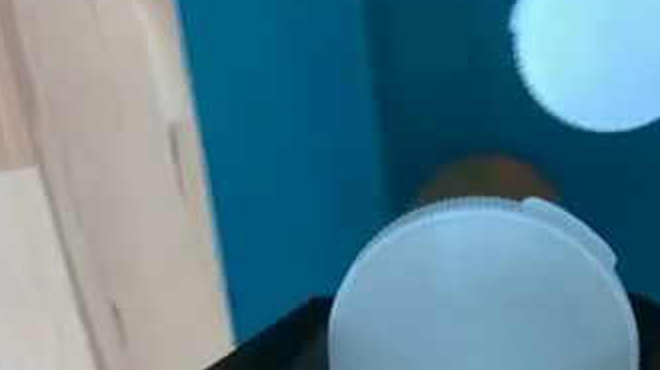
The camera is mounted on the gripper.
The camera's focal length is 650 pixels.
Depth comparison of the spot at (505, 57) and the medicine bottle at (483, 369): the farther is the spot at (505, 57).
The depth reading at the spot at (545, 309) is 0.087 m.
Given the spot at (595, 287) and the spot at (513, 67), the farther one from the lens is the spot at (513, 67).
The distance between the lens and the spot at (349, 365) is 0.095 m.
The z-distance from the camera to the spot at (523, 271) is 0.087 m.
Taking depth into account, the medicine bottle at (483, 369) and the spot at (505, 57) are 0.084 m apart.
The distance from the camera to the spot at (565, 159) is 0.149 m.
